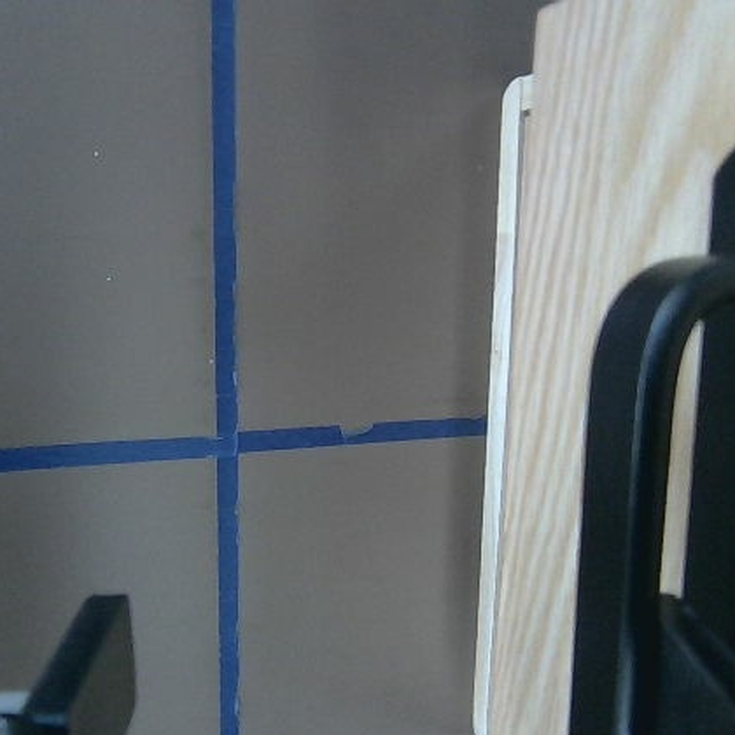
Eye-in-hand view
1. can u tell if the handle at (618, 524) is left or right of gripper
right
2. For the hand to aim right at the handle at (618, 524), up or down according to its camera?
up
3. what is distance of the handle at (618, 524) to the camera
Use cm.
approx. 12.9 cm
